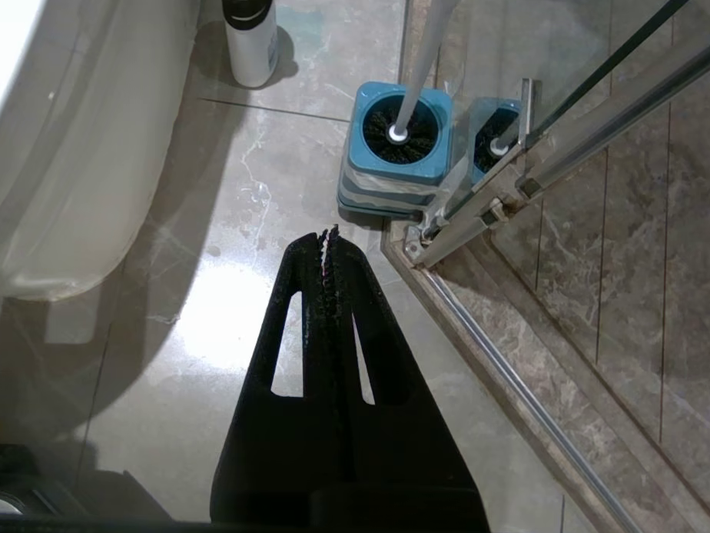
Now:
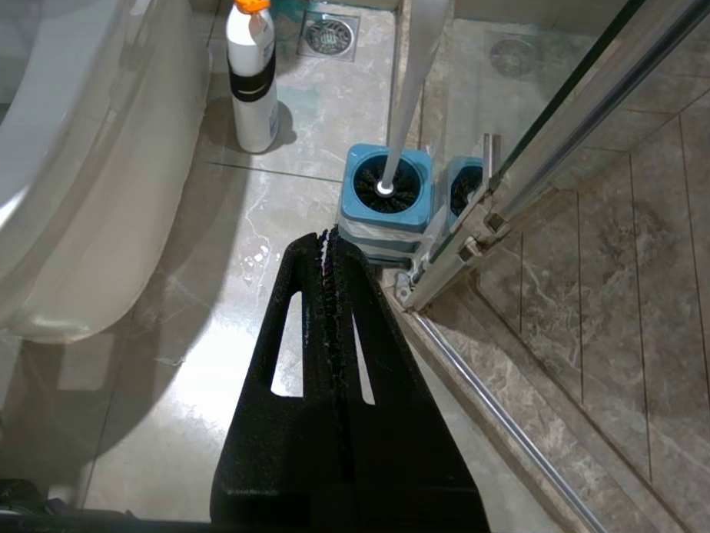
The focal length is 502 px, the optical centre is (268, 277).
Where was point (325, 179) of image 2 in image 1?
[330, 118]
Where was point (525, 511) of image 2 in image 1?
[528, 472]
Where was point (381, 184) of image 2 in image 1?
[394, 129]
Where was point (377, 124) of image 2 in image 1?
[389, 54]
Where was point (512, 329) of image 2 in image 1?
[527, 285]
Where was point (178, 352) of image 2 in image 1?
[172, 309]
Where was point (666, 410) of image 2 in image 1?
[683, 371]
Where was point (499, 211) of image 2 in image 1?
[537, 176]
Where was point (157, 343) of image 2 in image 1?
[149, 300]
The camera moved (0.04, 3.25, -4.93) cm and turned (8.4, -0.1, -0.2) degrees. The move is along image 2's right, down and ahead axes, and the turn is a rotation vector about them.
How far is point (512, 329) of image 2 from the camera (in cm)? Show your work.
Match in image 1: (527, 285)
Lens distortion: small
Without the rotation = (527, 285) rotated by (-8.4, 0.1, 0.2) degrees = (531, 360)
Disparity in y = 360 - 329 = 31 px
Pixels from centre = 360 - 277 = 83 px
Depth = (focal length * move down - pixels from centre * move ahead) / disparity = (502 * 3.25 - 83 * (-4.93)) / 31 = (1631.5 - (-409.19)) / 31 = 2040.69 / 31 = 65.8 cm
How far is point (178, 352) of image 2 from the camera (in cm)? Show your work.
Match in image 1: (172, 309)
Lens distortion: small
Without the rotation = (172, 309) rotated by (-8.4, 0.1, 0.2) degrees = (171, 384)
Disparity in y = 384 - 352 = 32 px
Pixels from centre = 384 - 277 = 107 px
Depth = (focal length * move down - pixels from centre * move ahead) / disparity = (502 * 3.25 - 107 * (-4.93)) / 32 = (1631.5 - (-527.51)) / 32 = 2159.01 / 32 = 67.5 cm
